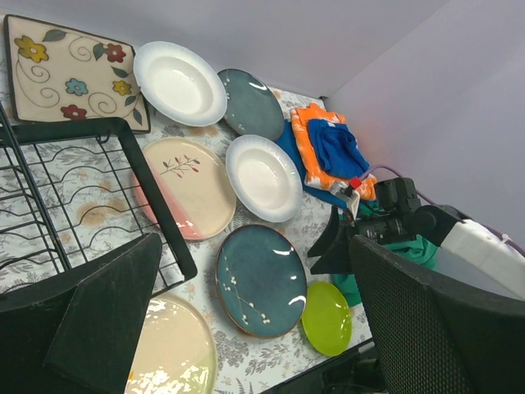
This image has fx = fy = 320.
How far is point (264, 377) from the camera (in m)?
0.56
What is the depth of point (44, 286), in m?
0.08
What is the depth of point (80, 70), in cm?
57.1
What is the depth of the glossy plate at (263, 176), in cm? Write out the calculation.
Real size: about 20.6 cm
Opposite edges: (242, 136), (287, 219)
Size in pixels = sqrt((287 - 242)^2 + (219 - 136)^2) = 94 px
Depth = focal length * real size / size in pixels = 320 * 20.6 / 94 = 70.1 cm
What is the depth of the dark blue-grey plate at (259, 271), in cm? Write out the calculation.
Real size: about 20.9 cm
Opposite edges: (261, 226), (261, 336)
Size in pixels = 336 - 226 = 110 px
Depth = focal length * real size / size in pixels = 320 * 20.9 / 110 = 60.8 cm
